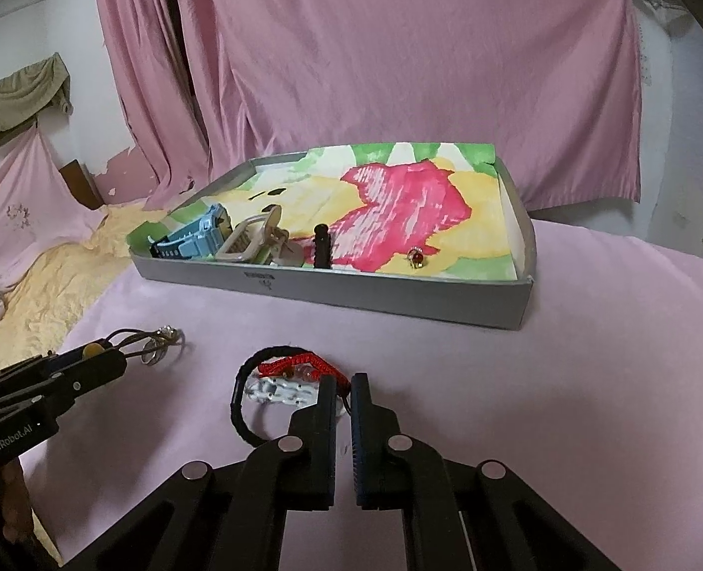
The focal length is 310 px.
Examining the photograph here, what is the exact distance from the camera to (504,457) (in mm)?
111

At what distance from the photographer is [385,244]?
9.42 inches

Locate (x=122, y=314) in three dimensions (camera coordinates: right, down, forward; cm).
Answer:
(-21.5, 2.4, 22.9)

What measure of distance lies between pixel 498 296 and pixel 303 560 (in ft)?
0.513

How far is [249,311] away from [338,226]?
4.51 inches

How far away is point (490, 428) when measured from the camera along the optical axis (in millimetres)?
123

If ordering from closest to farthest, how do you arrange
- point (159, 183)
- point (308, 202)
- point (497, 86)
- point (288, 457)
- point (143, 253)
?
1. point (288, 457)
2. point (143, 253)
3. point (308, 202)
4. point (497, 86)
5. point (159, 183)

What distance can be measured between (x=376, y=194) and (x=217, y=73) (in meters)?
0.973

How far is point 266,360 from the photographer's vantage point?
6.06 inches

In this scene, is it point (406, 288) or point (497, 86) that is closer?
point (406, 288)

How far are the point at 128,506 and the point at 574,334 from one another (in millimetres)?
281

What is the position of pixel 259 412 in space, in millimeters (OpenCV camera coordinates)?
(-48, 66, 146)

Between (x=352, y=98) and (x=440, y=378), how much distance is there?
0.917 meters

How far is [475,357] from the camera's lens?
0.510 ft

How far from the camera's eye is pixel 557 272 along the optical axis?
0.196 m

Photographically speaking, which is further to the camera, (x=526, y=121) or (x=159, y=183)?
(x=159, y=183)

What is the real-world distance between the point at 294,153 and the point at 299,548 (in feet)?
1.397

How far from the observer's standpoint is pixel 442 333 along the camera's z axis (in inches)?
6.71

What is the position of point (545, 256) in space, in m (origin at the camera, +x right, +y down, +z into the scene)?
(0.157, -0.025, 0.211)

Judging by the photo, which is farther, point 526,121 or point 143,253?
point 526,121

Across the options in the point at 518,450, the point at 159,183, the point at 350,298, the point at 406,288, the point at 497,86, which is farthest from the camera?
the point at 159,183

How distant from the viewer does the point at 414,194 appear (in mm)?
306

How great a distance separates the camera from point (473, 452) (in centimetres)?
11.6
